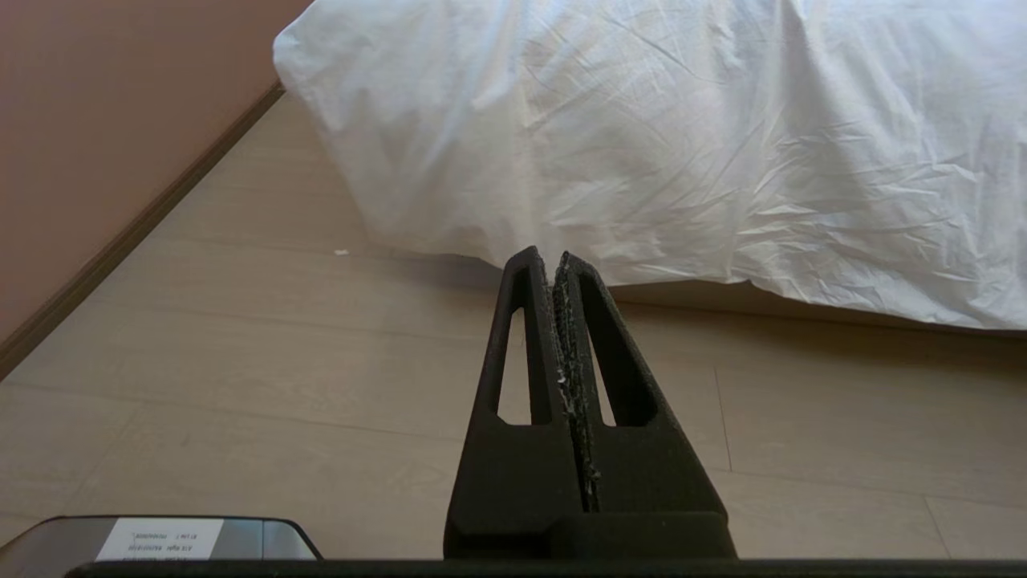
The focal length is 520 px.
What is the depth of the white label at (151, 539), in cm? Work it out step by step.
Actual size ≈ 9.7 cm
Edges: (107, 539), (216, 539)
Apparent size = 216 - 107 = 109 px
Depth = focal length × actual size / apparent size = 520 × 9.7 / 109 = 46.3 cm
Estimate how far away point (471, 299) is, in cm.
101.4
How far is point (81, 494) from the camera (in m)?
0.74
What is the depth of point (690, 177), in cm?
64.3
